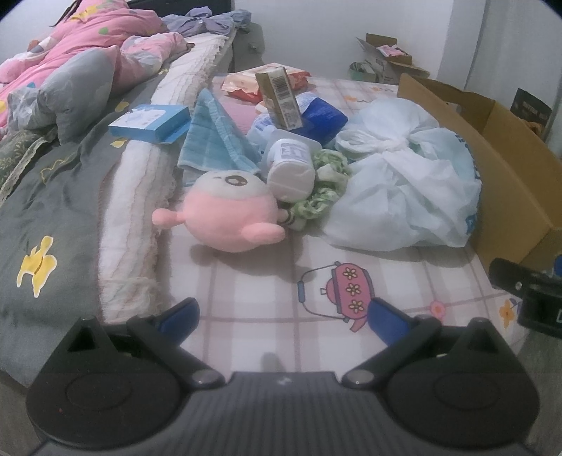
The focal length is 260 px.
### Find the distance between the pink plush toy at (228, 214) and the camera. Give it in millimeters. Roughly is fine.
roughly 209 mm

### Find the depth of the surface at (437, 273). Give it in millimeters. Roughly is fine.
roughly 262 mm

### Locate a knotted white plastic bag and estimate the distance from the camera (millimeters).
(404, 196), 237 mm

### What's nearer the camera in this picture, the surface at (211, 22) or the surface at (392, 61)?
the surface at (211, 22)

